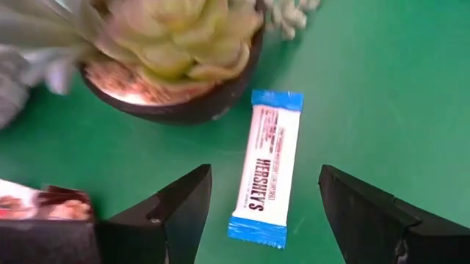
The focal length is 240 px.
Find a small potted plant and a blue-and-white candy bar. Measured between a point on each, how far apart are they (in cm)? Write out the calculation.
Small potted plant: at (177, 54), depth ≈ 9.6 cm
Blue-and-white candy bar: at (266, 166), depth ≈ 14.3 cm
Gap across the image ≈ 6.7 cm
Depth gap = 14.3 − 9.6 = 4.7 cm
Total distance = √(gap across the image² + depth gap²) = √(6.7² + 4.7²) = 8.2 cm
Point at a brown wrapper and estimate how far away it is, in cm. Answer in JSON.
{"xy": [46, 207], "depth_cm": 13.7}
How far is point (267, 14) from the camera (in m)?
0.17
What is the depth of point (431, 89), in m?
0.15
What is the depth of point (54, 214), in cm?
13.5
